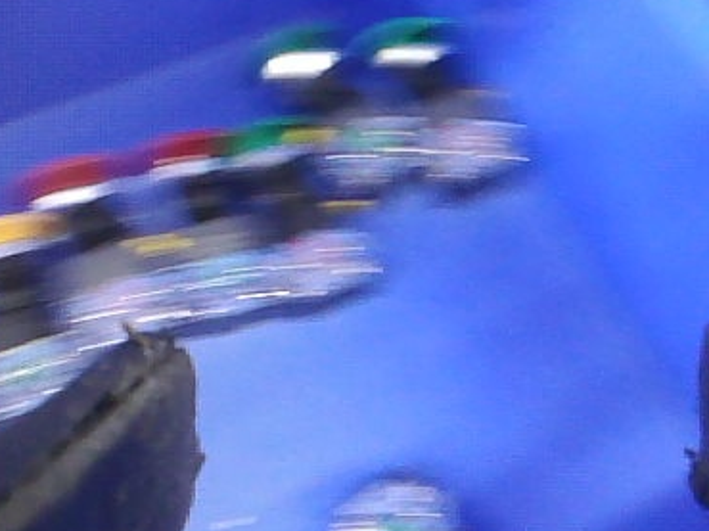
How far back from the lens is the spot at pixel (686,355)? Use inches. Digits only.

13.9

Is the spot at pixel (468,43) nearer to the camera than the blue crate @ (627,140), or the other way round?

blue crate @ (627,140)

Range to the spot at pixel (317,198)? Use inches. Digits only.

14.7

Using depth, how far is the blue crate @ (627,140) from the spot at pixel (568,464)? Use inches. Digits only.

5.0

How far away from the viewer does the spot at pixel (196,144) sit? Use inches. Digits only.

14.7

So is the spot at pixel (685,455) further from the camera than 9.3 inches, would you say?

yes

